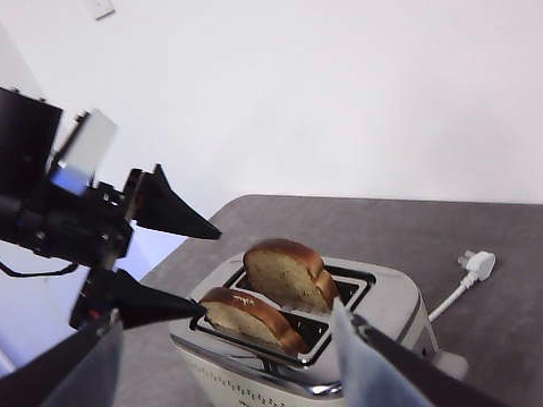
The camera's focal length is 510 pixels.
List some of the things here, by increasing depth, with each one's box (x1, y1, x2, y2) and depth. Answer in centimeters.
1. bread slice: [201, 287, 308, 354], 45.4 cm
2. bread slice: [244, 238, 338, 313], 50.1 cm
3. white power plug: [429, 251, 495, 322], 66.1 cm

